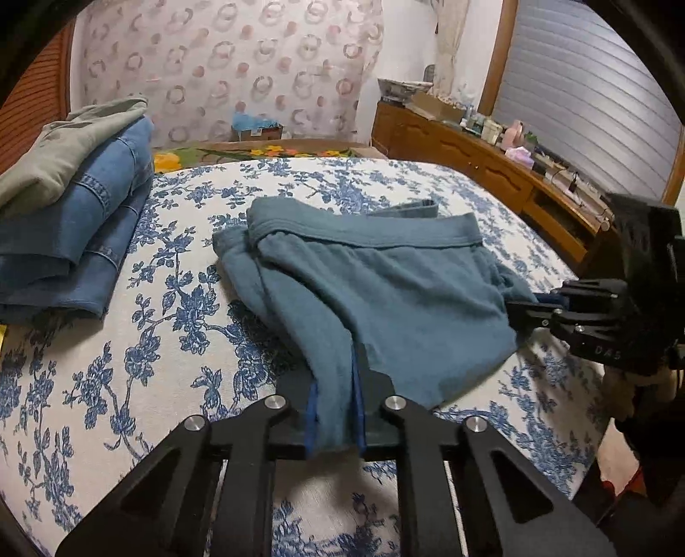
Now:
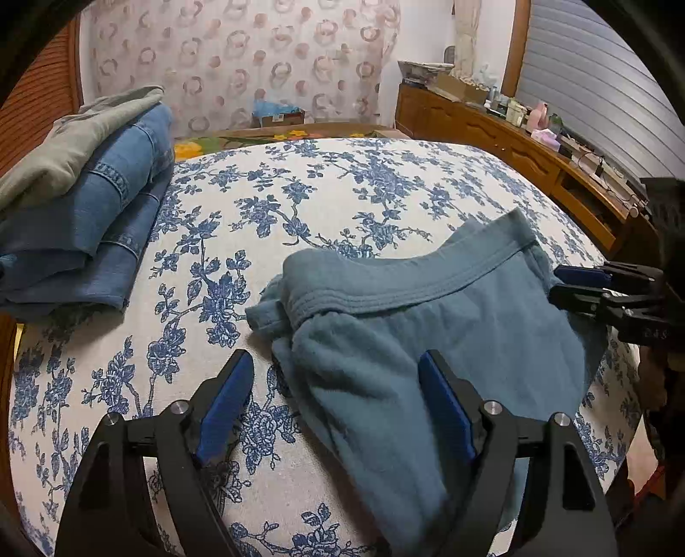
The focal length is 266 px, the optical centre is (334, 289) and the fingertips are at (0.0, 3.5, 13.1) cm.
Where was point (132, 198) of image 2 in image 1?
[113, 210]
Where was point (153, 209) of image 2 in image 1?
[132, 222]
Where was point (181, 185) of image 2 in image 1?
[159, 199]
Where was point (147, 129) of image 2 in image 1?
[130, 143]
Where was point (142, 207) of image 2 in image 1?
[122, 219]
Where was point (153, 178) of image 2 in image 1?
[133, 191]
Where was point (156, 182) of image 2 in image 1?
[136, 195]
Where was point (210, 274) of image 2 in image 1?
[183, 287]
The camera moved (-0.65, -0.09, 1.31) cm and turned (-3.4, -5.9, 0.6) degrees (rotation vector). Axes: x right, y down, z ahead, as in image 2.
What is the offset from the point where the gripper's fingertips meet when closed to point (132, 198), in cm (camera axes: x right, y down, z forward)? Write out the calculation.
Match in image 1: (113, 210)
Lens distortion: too large to triangulate
Estimated depth ~ 14.4 cm
Right of the camera ~ -14.8 cm
Down from the camera ~ -6.6 cm
Offset = (right, down, depth) - fingertips = (-14.8, -6.6, 14.4) - (0.0, 3.5, 13.1) = (-14.8, -10.1, 1.3) cm
Would the fingertips close on that exact spot? no
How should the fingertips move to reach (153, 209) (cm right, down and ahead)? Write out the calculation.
Match in image 1: (132, 222)
Lens distortion: too large to triangulate
Estimated depth ~ 17.8 cm
Right of the camera ~ -15.3 cm
Down from the camera ~ -6.7 cm
Offset = (right, down, depth) - fingertips = (-15.3, -6.7, 17.8) - (0.0, 3.5, 13.1) = (-15.3, -10.2, 4.7) cm
Would the fingertips close on that exact spot? no
